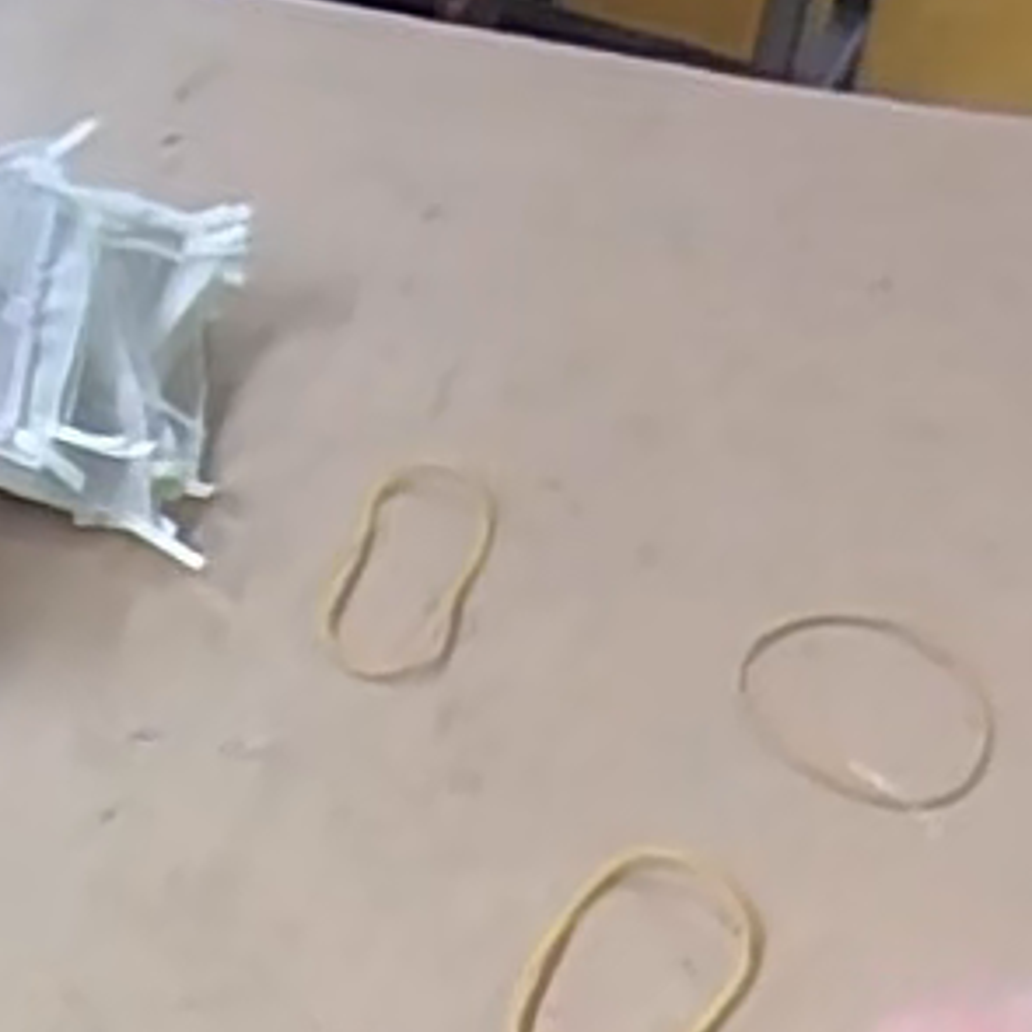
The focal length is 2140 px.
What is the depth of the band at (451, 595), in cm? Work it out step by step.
Opposite edges: (451, 464), (368, 683)
True size: about 4.9 cm
Size in pixels = sqrt((451 - 368)^2 + (683 - 464)^2) = 234 px
Distance = focal length * true size / size in pixels = 2140 * 4.9 / 234 = 44.8 cm
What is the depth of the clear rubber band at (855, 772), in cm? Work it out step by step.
Opposite edges: (745, 711), (995, 711)
True size: about 5.0 cm
Size in pixels = 995 - 745 = 250 px
Distance = focal length * true size / size in pixels = 2140 * 5.0 / 250 = 42.8 cm
